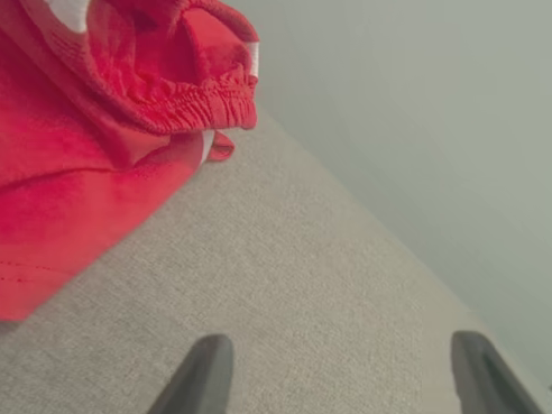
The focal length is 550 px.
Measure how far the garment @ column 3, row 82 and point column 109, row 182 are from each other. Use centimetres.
~4.9 centimetres.

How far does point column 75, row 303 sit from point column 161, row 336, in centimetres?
~3.3 centimetres.

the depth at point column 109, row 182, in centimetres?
~22.9 centimetres.

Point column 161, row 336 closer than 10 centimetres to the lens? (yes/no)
No.

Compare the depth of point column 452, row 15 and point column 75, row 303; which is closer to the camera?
Point column 75, row 303.

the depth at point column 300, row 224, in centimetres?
~34.6 centimetres.

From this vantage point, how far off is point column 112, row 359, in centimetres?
~19.9 centimetres.

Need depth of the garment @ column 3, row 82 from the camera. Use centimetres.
~20.1 centimetres.

